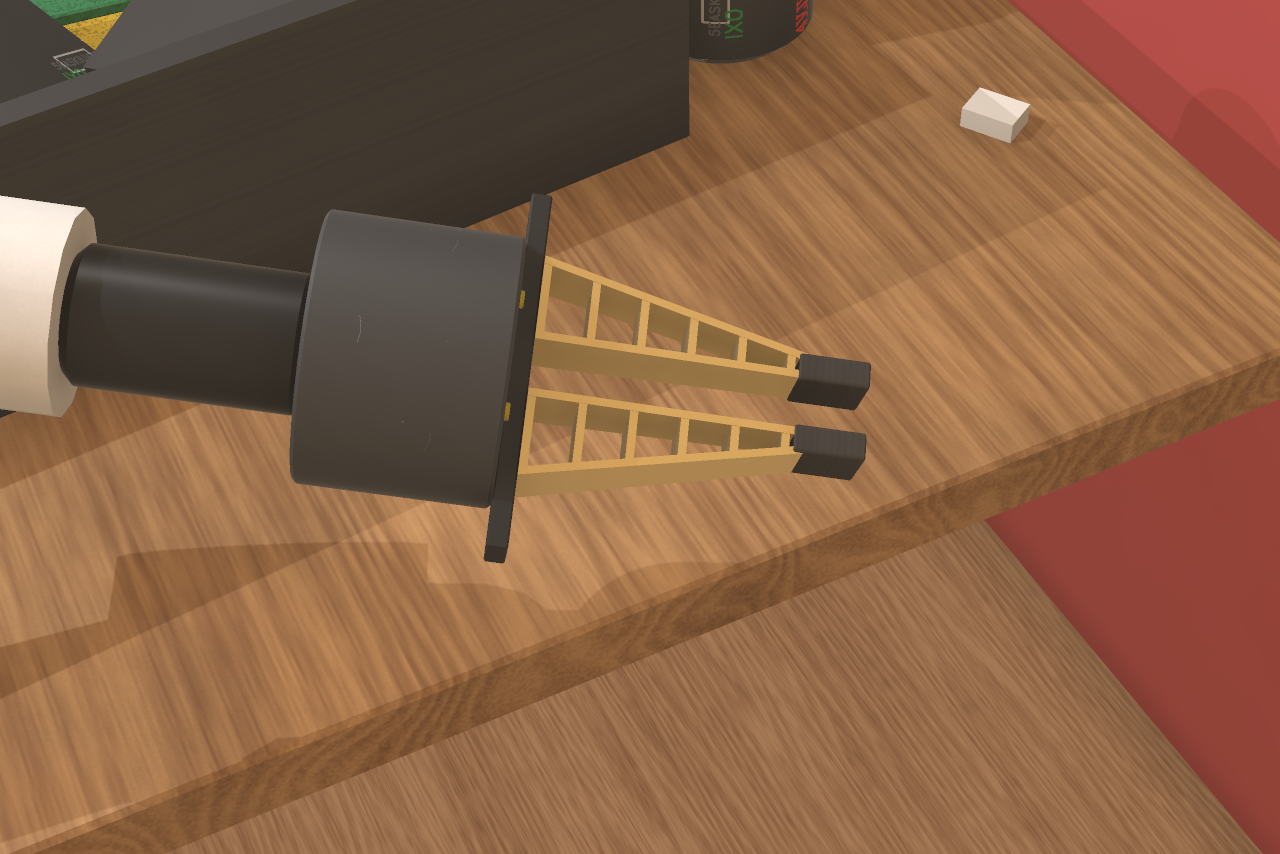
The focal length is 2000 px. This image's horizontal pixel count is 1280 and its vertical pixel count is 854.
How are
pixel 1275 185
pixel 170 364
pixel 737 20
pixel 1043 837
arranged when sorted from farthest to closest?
pixel 1043 837, pixel 1275 185, pixel 737 20, pixel 170 364

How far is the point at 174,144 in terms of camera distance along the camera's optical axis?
0.706m

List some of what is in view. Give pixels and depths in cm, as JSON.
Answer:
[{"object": "block", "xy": [995, 115], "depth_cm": 83.7}]

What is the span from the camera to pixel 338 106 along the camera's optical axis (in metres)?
0.735

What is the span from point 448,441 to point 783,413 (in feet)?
0.726

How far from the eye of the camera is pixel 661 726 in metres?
1.403

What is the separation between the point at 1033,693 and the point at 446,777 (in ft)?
1.368

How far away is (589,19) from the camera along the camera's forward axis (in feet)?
2.547

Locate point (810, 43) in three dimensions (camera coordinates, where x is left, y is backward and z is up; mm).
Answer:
(-76, -892, 171)

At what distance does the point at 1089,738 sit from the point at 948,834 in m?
0.130

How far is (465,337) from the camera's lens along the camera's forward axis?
0.530 metres

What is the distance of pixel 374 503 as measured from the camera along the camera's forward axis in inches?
27.70

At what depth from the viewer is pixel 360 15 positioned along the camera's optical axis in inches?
28.17

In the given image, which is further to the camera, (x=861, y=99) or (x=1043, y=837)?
(x=1043, y=837)

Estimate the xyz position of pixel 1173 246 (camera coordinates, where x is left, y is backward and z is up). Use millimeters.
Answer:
(-211, -791, 71)

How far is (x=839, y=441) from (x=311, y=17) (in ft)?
0.875

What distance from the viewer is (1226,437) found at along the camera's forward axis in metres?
1.197

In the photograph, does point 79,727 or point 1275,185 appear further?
point 1275,185
